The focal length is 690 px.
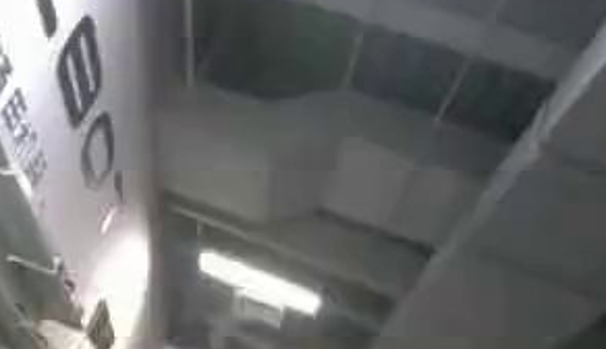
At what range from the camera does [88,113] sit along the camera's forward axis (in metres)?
3.923

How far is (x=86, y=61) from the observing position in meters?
3.654

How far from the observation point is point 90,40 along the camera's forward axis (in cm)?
361.4

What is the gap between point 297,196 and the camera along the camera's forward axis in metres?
5.496

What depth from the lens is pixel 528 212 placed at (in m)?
3.927

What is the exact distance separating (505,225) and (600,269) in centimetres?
57.0

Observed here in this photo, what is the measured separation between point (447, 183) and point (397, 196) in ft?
1.375

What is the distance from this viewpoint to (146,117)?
4.901 m

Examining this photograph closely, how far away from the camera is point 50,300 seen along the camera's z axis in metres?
3.867

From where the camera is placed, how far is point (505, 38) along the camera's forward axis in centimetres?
388.7

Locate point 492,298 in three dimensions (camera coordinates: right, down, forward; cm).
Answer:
(124.1, 83.7, 482.7)

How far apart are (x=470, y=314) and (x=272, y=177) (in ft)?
5.642

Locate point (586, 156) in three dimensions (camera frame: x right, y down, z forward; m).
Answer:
(1.249, -0.061, 3.418)

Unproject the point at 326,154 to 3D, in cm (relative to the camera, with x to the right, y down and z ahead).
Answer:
(14.9, -13.2, 518.2)

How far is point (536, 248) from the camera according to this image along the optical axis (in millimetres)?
4174
